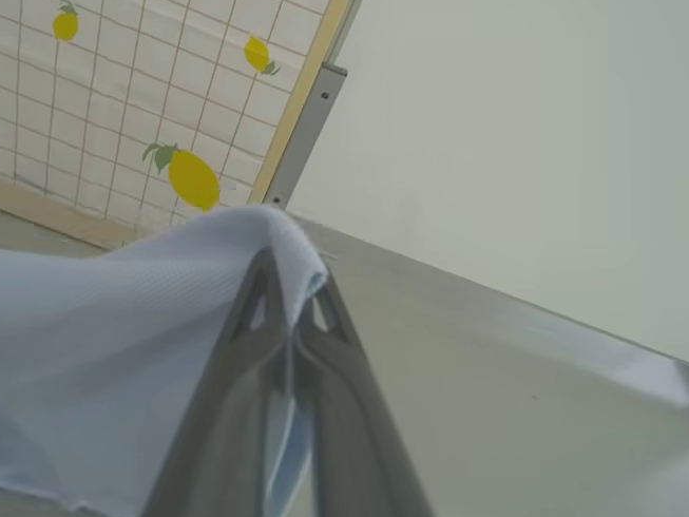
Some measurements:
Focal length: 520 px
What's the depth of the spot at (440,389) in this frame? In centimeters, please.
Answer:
96.3
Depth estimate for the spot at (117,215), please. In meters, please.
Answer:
0.765
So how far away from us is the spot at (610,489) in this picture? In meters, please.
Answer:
0.995
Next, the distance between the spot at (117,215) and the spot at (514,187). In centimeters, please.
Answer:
65.7
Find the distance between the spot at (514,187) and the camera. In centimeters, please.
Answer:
92.5
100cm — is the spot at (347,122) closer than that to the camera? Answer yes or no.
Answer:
Yes
